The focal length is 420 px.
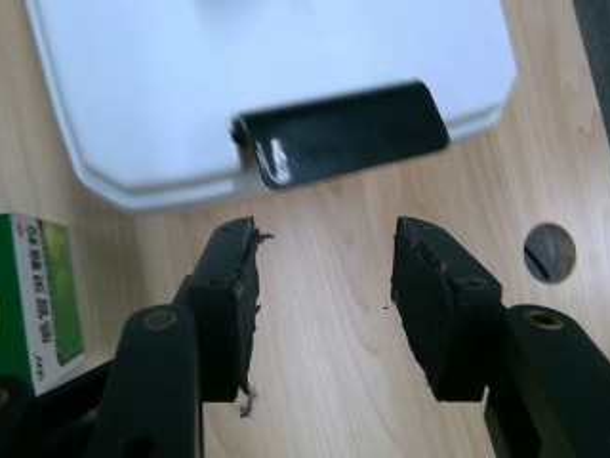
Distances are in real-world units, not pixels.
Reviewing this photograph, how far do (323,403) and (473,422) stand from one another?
0.386ft

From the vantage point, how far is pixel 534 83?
0.35m

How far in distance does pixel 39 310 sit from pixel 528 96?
0.38 metres

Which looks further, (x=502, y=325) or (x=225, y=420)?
(x=225, y=420)

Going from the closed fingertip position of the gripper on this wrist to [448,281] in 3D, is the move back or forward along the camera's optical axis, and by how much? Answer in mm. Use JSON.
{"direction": "back", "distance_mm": 37}

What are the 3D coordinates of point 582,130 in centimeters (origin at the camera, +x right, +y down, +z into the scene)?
(23.4, -8.3, 35.5)

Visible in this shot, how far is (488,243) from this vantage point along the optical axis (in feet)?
1.07

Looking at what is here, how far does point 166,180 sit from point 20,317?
109mm

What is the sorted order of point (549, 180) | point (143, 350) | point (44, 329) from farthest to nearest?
point (549, 180) → point (44, 329) → point (143, 350)

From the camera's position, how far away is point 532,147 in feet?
1.12

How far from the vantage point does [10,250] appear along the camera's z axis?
0.18 metres

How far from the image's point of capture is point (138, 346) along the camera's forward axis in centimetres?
6.2

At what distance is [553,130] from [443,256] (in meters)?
0.33

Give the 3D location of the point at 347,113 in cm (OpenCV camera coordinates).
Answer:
(1.5, -4.0, 14.3)

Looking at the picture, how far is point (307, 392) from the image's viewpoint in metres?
0.28

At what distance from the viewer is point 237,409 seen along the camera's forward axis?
27.2 centimetres

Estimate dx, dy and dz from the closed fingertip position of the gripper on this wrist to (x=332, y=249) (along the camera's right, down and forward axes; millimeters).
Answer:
(14, 8, 184)

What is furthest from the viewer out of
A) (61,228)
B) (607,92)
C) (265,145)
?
(607,92)

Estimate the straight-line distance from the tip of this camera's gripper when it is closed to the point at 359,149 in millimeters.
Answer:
47

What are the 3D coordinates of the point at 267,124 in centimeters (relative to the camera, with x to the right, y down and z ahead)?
(-1.2, -3.4, 13.7)

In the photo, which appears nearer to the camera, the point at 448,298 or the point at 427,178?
the point at 448,298

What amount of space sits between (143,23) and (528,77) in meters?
0.32

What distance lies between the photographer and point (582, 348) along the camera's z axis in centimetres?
6.2

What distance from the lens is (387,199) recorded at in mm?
309

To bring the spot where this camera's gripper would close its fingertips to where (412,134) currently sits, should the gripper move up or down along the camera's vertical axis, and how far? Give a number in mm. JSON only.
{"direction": "up", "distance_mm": 40}

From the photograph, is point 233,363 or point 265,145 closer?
point 233,363

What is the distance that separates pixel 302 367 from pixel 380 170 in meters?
0.15
